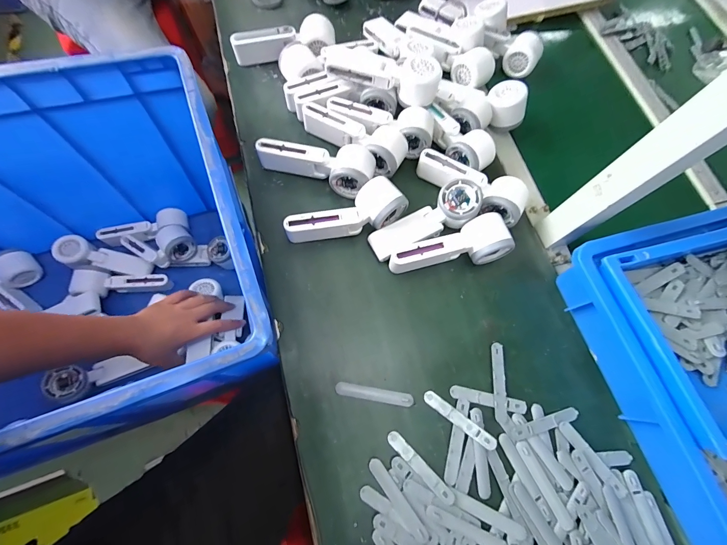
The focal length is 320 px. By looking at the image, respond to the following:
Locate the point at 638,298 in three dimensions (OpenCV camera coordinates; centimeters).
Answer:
(32.7, 3.1, 38.5)

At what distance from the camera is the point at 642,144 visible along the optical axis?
0.328 m

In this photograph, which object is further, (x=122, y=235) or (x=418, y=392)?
(x=122, y=235)

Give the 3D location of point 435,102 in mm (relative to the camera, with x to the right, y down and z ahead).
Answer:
(116, -276, 524)

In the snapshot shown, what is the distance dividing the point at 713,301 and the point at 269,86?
704 mm

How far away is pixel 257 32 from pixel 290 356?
53.3 centimetres

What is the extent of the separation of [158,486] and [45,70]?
1.795ft

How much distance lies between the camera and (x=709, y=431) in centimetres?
31.0

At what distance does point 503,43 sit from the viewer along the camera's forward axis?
58.9 cm

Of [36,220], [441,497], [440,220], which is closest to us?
[441,497]

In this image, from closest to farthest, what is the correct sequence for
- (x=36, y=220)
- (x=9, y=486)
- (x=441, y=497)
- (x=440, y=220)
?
(x=441, y=497)
(x=440, y=220)
(x=36, y=220)
(x=9, y=486)

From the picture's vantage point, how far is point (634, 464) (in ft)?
1.282

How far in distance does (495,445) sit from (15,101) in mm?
725

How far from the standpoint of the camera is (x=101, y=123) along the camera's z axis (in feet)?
1.568

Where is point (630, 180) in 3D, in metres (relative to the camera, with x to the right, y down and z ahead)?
(0.286, -0.099, 0.346)

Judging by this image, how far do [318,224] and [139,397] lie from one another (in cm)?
26.1

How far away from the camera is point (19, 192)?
0.532 m

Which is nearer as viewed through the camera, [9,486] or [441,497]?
[441,497]

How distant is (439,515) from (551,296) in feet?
1.004

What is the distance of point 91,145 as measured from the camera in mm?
507

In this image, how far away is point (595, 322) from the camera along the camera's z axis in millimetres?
406

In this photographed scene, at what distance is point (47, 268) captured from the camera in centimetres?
66.8
